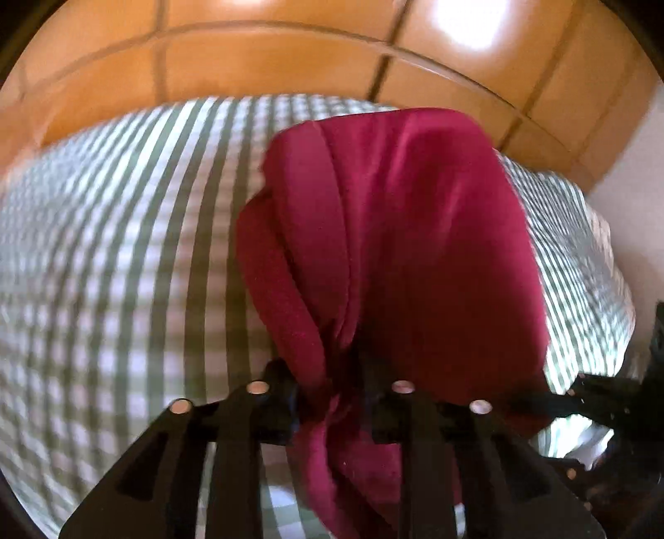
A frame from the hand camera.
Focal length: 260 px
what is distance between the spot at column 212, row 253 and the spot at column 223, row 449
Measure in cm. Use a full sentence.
The actual distance between the spot at column 212, row 253 and the spot at column 223, row 449 is close to 16.8 centimeters.
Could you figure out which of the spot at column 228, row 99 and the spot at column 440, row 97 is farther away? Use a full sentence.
Looking at the spot at column 228, row 99 and the spot at column 440, row 97, the one further back is the spot at column 440, row 97.
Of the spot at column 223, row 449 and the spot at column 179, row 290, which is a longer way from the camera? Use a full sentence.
Of the pair the spot at column 223, row 449 and the spot at column 179, row 290, the one farther out is the spot at column 179, row 290.
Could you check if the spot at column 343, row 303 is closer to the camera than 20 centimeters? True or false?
True
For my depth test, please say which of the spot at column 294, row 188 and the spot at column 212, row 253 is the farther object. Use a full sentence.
Out of the spot at column 294, row 188 and the spot at column 212, row 253, the one further from the camera is the spot at column 212, row 253.
